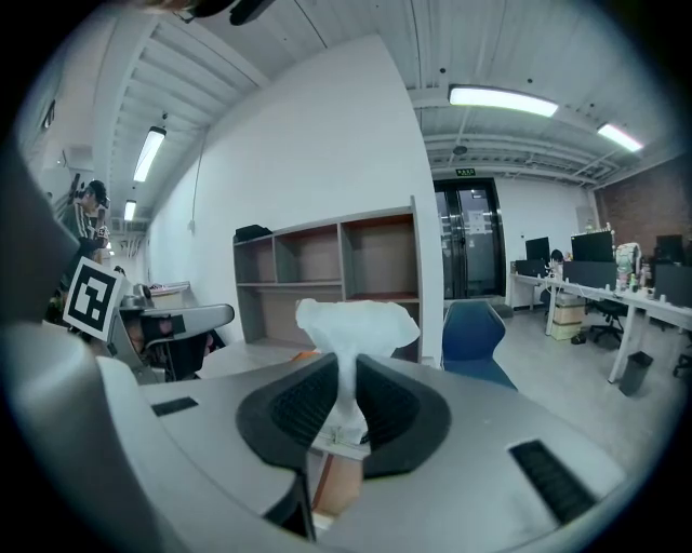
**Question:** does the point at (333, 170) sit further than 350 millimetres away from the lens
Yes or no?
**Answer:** Yes.

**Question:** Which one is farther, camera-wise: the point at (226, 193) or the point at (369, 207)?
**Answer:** point at (226, 193)

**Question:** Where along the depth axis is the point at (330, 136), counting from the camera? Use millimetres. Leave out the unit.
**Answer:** 679

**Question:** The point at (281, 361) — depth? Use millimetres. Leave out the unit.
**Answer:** 649

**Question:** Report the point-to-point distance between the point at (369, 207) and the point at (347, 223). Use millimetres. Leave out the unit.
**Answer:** 147

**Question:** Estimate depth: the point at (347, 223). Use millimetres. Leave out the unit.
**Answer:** 572

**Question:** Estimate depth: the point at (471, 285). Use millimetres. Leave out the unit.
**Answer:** 2909

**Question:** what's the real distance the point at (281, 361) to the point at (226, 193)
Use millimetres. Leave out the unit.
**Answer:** 1212

